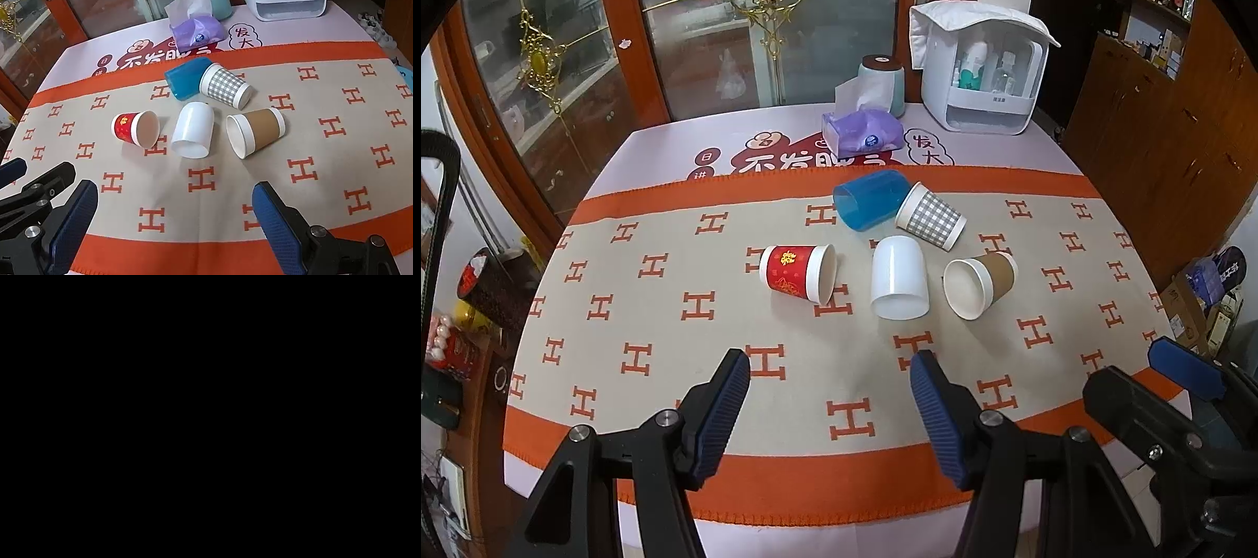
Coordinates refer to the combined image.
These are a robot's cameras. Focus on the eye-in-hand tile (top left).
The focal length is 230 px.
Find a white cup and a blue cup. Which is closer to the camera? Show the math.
White cup: at (193, 129), depth ≈ 38.8 cm
Blue cup: at (185, 81), depth ≈ 48.4 cm
Comparison: 38.8 < 48.4
Answer: white cup
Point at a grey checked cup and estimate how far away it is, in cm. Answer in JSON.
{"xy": [225, 86], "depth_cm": 42.7}
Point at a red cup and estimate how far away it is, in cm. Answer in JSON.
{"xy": [136, 125], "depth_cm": 41.2}
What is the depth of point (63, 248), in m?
0.07
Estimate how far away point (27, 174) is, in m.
0.52
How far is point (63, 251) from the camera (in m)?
0.07
